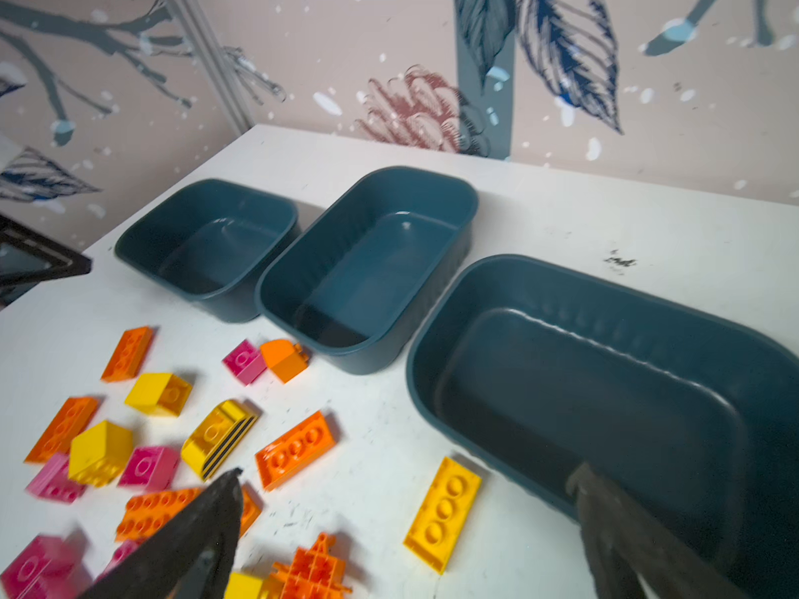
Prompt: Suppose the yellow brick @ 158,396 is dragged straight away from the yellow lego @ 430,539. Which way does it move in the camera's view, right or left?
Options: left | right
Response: left

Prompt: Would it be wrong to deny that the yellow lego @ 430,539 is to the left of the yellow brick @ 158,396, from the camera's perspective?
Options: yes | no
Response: no

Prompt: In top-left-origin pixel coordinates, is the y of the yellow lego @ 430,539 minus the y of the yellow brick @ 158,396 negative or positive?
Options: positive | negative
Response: positive

